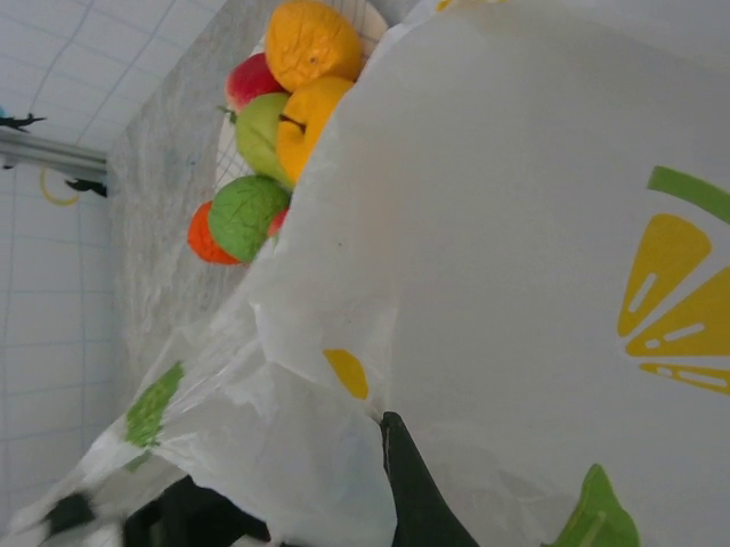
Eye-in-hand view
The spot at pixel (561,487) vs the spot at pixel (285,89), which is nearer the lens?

Should be the spot at pixel (561,487).

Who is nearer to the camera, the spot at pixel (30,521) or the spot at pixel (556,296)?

The spot at pixel (30,521) sits closer.

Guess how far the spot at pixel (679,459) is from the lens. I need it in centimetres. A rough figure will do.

I'd estimate 19 centimeters.

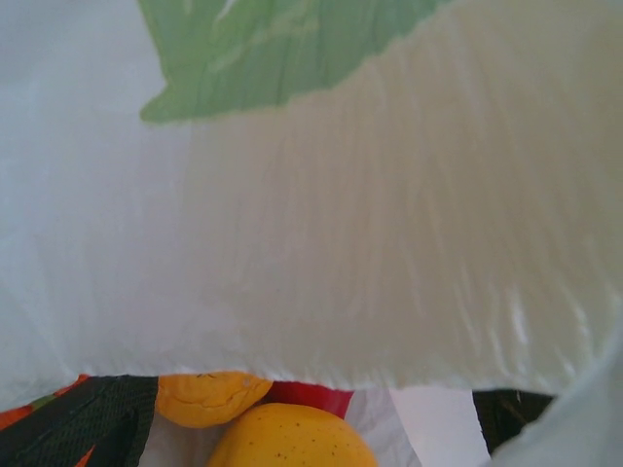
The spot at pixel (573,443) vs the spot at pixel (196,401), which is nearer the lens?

Should be the spot at pixel (573,443).

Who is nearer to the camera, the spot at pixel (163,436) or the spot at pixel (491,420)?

The spot at pixel (491,420) sits closer.

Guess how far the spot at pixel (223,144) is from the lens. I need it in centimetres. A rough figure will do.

I'd estimate 18 centimeters.

